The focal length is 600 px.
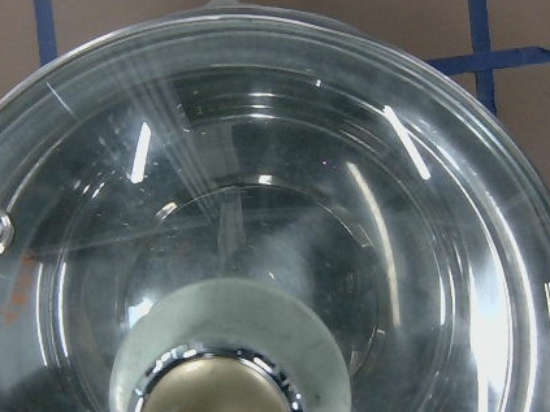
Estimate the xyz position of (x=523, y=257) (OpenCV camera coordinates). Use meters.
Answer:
(0.084, 0.018, 0.202)

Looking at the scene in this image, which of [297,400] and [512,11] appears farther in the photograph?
[512,11]

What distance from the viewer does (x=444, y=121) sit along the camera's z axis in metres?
0.198

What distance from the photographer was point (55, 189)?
0.217m

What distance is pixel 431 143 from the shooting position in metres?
0.205

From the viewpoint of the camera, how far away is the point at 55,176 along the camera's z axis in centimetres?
21.5

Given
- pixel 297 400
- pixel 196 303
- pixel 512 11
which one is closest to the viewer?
pixel 297 400

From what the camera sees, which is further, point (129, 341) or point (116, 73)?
point (116, 73)

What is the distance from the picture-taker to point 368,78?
0.660ft

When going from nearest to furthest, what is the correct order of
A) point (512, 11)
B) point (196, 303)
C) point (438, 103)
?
point (196, 303) < point (438, 103) < point (512, 11)

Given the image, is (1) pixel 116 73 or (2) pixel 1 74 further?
(2) pixel 1 74

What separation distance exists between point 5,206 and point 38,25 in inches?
6.67

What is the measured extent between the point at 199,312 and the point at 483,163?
105 millimetres

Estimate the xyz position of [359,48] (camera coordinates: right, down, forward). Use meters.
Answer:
(0.028, -0.052, 0.197)

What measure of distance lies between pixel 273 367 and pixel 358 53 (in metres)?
0.107

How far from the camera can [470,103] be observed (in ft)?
0.629

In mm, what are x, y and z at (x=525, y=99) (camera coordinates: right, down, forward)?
(138, -59, 330)

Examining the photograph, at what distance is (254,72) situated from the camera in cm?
21.0

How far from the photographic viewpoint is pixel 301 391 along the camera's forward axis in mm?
152

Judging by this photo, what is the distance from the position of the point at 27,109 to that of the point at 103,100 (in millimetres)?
25

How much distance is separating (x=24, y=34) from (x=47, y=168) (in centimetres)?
16.5

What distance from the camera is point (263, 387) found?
0.144 m

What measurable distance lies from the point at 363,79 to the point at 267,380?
107 mm
